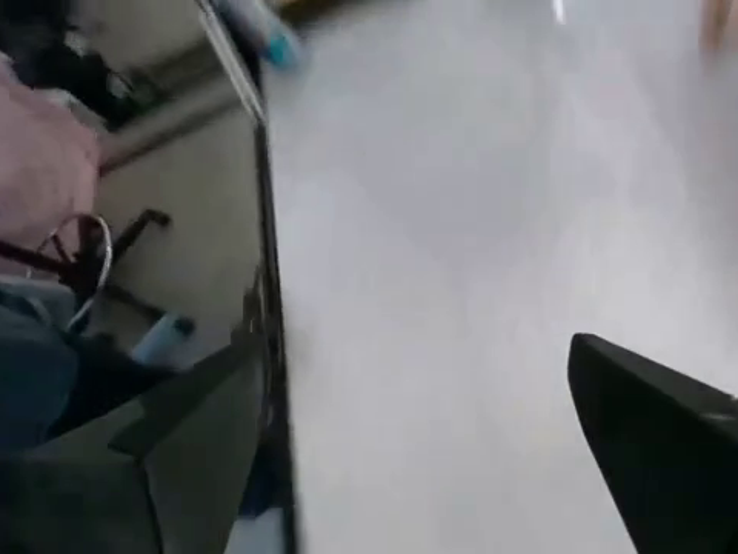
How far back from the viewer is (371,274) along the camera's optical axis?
51.1 cm

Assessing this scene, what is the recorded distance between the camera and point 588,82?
46.9 cm

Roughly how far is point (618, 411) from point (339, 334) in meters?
0.427

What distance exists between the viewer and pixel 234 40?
61.5 cm

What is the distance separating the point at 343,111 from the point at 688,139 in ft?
1.183

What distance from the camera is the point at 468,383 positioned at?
1.424 ft

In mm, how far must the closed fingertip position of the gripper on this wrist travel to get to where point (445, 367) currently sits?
349

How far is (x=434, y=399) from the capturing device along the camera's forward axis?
444 millimetres

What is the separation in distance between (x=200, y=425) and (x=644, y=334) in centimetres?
39.7

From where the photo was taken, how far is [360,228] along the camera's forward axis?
1.751ft

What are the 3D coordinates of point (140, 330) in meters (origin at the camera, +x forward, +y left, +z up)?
(1.763, 0.805, -0.187)

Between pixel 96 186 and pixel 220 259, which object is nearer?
pixel 220 259

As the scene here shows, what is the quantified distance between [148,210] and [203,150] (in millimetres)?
309

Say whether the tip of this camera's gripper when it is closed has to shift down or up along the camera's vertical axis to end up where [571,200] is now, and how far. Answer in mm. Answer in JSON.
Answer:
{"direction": "up", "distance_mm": 87}

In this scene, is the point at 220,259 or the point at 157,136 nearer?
the point at 220,259

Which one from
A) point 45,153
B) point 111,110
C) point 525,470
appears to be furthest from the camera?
point 45,153

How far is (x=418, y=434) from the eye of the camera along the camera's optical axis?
0.440m

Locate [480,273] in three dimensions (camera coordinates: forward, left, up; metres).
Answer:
(0.460, -0.103, 0.004)

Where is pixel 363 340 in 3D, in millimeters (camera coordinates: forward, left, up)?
(491, 5, -63)

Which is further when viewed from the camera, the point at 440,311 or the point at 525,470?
the point at 440,311

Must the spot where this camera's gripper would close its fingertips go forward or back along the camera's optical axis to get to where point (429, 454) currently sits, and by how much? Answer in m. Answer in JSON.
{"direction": "forward", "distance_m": 0.322}

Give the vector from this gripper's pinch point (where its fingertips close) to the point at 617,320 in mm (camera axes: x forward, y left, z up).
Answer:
(288, -189, -17)

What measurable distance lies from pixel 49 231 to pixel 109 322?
18.61 inches

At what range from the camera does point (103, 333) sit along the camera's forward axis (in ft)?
6.053

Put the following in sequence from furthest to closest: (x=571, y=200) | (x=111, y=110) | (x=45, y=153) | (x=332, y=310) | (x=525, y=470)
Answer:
(x=45, y=153), (x=111, y=110), (x=332, y=310), (x=571, y=200), (x=525, y=470)

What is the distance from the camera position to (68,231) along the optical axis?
189.7 cm

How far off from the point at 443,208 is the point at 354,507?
0.293 meters
